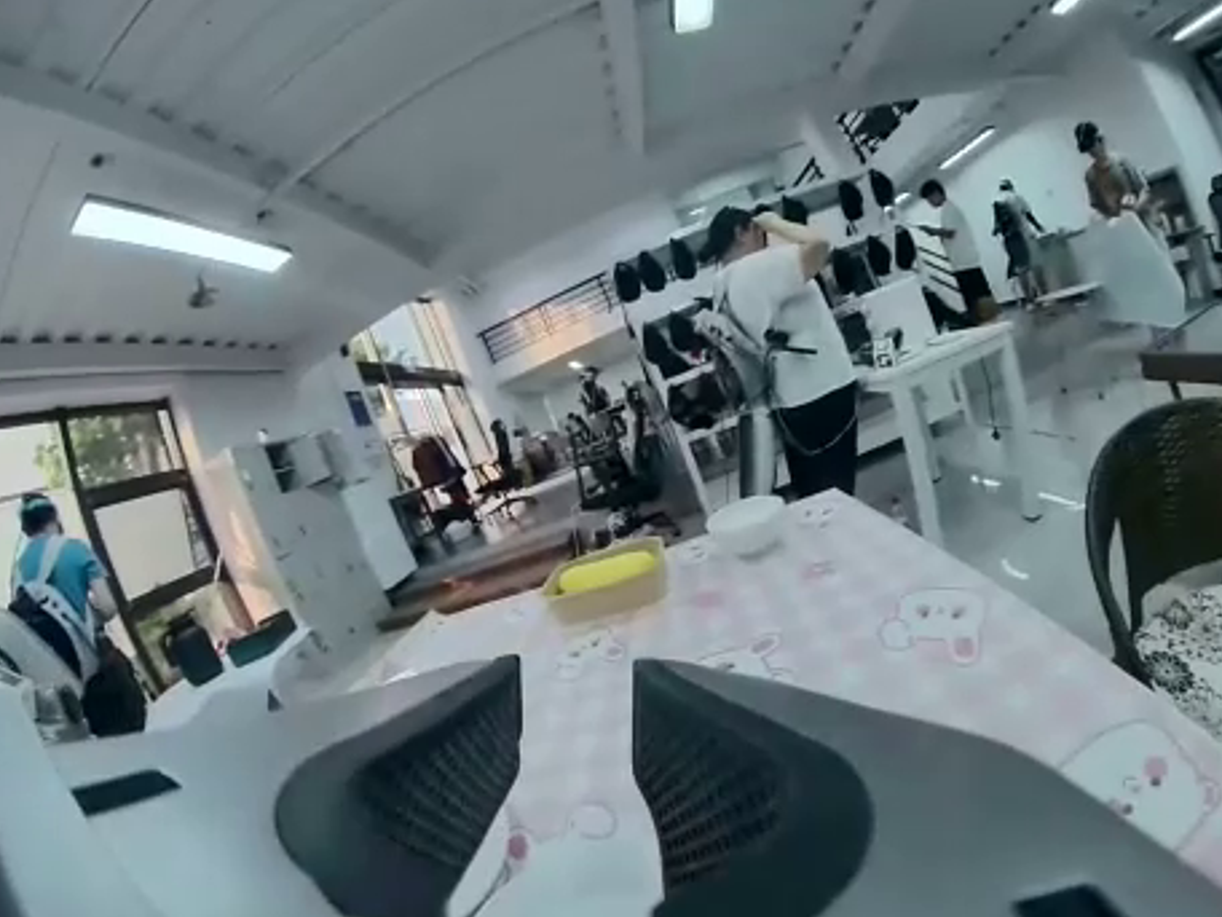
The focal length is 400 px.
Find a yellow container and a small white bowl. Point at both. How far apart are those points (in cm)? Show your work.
Yellow container: pixel (585, 588), depth ≈ 48.7 cm
Small white bowl: pixel (746, 526), depth ≈ 45.3 cm
Gap in the image plane ≈ 20.5 cm
Depth gap = 48.7 − 45.3 = 3.4 cm
Total distance = √(gap in the image plane² + depth gap²) = √(20.5² + 3.4²) = 20.8 cm
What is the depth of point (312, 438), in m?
3.11
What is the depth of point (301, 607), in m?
2.65
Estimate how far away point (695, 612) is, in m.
0.41
